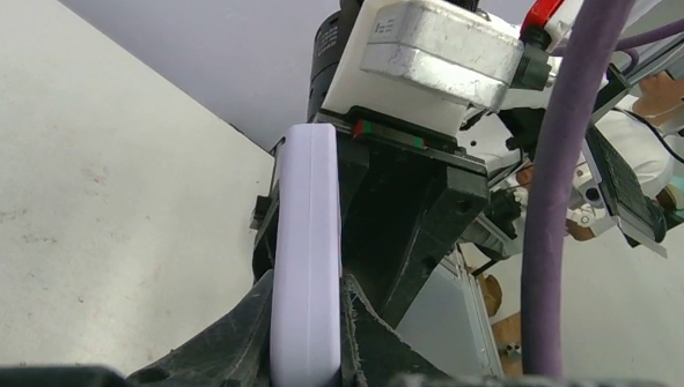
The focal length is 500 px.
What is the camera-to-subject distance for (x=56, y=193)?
49.4 cm

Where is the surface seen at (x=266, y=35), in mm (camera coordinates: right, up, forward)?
(-114, 239, 772)

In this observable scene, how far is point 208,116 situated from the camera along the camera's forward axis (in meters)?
0.774

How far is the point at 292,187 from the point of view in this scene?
0.348ft

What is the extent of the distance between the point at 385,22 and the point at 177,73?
2.311 feet

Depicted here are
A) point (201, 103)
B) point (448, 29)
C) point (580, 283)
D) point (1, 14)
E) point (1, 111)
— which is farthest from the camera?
point (580, 283)

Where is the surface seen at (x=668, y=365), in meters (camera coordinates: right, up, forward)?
(1.361, -0.719, 2.056)

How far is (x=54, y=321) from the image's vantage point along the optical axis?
1.366ft

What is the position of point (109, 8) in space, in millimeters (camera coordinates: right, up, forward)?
(-340, 270, 737)

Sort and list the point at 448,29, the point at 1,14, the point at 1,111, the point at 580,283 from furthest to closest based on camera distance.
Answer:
the point at 580,283 > the point at 1,14 > the point at 1,111 > the point at 448,29

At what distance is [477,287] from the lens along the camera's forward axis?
3.788 feet

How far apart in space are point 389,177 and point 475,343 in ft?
2.794

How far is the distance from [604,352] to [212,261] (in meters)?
2.235

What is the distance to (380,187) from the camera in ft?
0.706

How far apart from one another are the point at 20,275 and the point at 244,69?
19.00 inches

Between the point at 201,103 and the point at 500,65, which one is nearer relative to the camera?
the point at 500,65

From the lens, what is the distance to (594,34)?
0.283ft

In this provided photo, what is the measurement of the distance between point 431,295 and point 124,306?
24.62 inches

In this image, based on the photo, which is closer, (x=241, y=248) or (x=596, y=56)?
(x=596, y=56)

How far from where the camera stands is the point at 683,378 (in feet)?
6.537

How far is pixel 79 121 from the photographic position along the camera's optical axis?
22.68 inches

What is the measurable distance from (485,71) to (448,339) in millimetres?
819

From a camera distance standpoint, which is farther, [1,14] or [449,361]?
[449,361]
